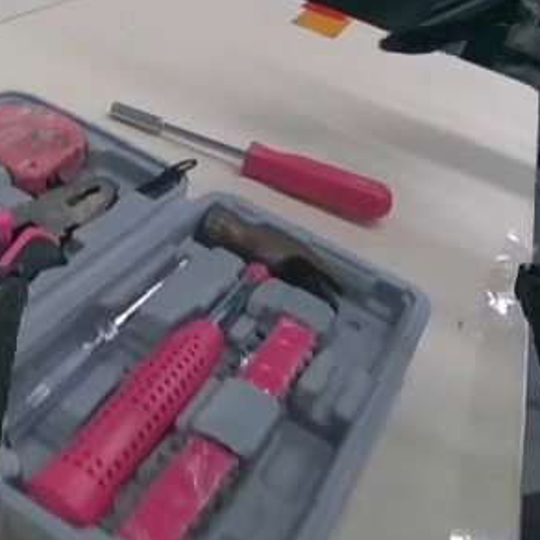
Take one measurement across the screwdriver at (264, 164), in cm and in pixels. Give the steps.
Physical size ≈ 17.2 cm
Edges: (111, 112), (389, 208)
Size in pixels = √((389 − 111)² + (208 − 112)²) = 294 px
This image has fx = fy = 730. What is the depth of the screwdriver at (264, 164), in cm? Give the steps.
Distance = focal length × physical size ÷ size in pixels = 730 × 17.2 ÷ 294 = 42.7 cm
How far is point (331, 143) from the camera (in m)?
0.489
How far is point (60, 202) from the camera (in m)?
0.321
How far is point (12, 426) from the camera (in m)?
0.223
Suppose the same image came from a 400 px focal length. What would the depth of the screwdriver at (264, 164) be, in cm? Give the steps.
Distance = focal length × physical size ÷ size in pixels = 400 × 17.2 ÷ 294 = 23.4 cm
